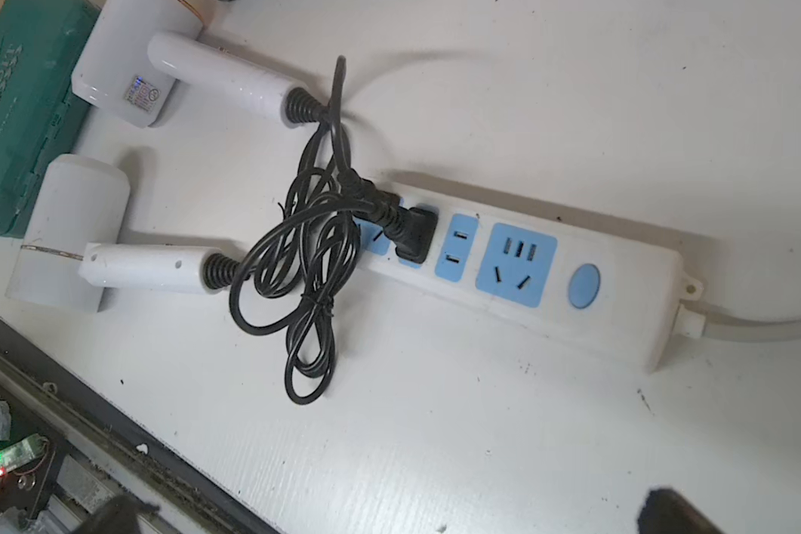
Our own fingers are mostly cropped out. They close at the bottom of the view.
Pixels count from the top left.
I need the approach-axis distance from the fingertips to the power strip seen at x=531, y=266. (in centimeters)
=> 14.9 centimeters
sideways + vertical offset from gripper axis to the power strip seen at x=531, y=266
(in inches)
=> right 2.8 inches, then down 1.2 inches
